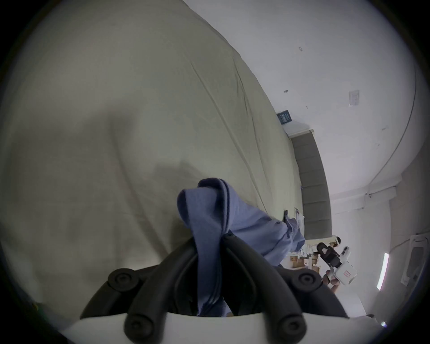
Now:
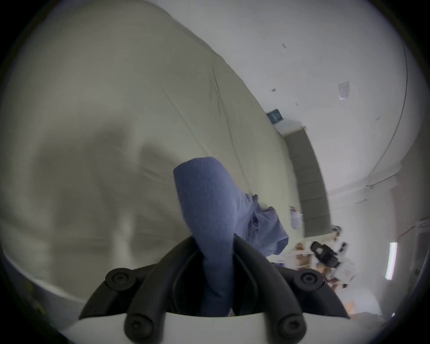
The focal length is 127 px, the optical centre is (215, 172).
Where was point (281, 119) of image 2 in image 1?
[290, 120]
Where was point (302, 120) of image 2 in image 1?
[310, 124]
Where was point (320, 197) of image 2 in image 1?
[323, 202]
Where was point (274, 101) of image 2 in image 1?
[285, 102]
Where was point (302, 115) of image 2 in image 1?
[310, 118]
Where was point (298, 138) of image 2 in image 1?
[305, 141]
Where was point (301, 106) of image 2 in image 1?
[311, 109]
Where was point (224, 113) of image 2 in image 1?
[248, 104]
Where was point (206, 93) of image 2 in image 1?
[231, 80]
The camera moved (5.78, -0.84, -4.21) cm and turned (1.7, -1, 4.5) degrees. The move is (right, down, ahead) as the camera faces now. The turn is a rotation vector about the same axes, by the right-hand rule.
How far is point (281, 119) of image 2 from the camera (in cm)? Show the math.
Match in image 1: (290, 120)
Lens distortion: too large to triangulate
Depth ≈ 118.5 cm
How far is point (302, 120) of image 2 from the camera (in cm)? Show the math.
Match in image 1: (310, 124)
Lens distortion: too large to triangulate
Depth ≈ 115.0 cm
